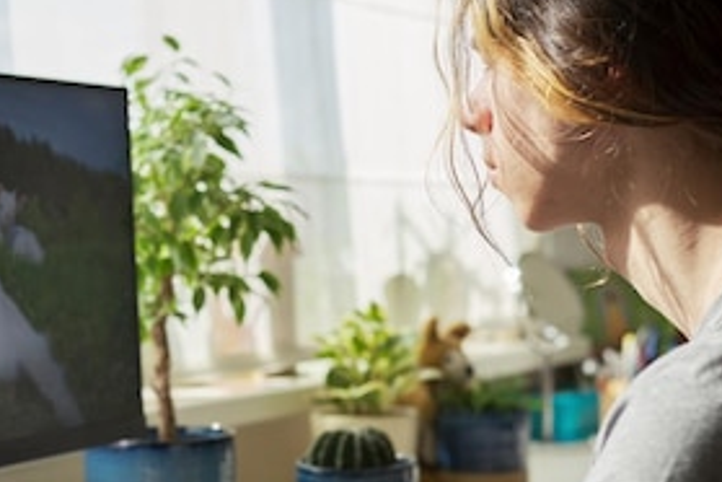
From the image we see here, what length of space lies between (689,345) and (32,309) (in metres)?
0.76

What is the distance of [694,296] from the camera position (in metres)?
0.94

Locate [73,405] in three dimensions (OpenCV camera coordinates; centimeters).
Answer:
(-27, 16, 141)

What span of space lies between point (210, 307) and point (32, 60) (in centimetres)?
51

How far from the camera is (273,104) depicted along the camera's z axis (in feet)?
7.63

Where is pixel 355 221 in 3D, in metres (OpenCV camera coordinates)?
(-0.01, -0.03, 2.57)

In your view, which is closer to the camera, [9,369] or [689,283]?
[689,283]

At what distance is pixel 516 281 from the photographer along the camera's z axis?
273 centimetres

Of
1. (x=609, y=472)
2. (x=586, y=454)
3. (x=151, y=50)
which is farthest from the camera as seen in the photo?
(x=586, y=454)

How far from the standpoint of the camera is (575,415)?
2.69 m

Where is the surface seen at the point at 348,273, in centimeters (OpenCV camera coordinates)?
(-2, 5, 253)

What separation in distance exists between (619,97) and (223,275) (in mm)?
837

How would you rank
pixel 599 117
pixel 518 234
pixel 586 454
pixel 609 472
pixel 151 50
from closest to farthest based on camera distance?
pixel 609 472 < pixel 599 117 < pixel 151 50 < pixel 586 454 < pixel 518 234

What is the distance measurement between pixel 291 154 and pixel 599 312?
943 mm

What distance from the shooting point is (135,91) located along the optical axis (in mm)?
1686

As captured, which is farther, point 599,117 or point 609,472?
point 599,117

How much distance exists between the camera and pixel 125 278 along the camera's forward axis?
149cm

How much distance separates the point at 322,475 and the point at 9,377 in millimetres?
375

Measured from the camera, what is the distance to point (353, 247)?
8.37ft

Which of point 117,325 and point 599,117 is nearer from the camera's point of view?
point 599,117

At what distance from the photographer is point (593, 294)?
3.03 m

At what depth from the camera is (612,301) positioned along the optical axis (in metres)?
3.10

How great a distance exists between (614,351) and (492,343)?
235 mm
